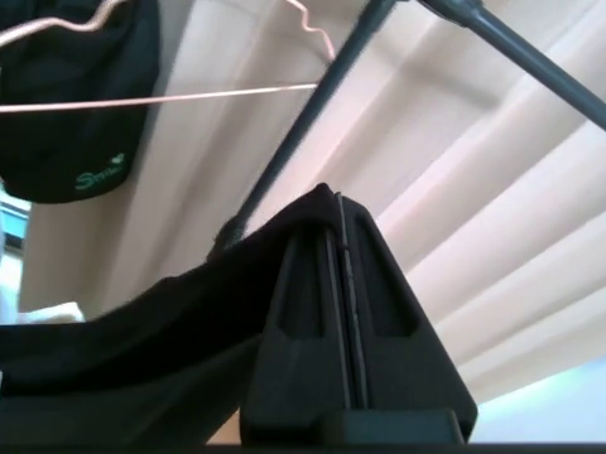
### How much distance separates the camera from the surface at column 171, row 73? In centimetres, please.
61.5

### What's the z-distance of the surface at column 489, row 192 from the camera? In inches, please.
29.1

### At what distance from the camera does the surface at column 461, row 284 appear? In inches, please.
36.6

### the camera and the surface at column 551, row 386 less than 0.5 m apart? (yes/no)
no

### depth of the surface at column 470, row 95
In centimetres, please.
62.2

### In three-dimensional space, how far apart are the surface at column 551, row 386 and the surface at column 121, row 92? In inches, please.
50.0

